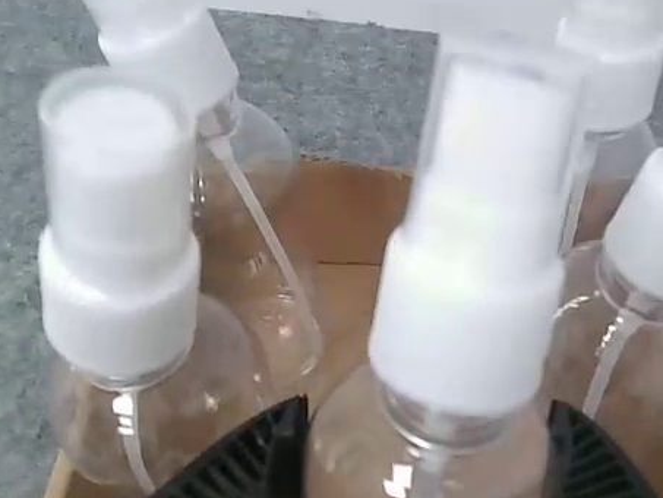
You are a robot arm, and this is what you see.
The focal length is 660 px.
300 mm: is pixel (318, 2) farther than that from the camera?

Yes

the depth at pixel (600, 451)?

105 mm

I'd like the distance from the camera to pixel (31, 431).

247 mm

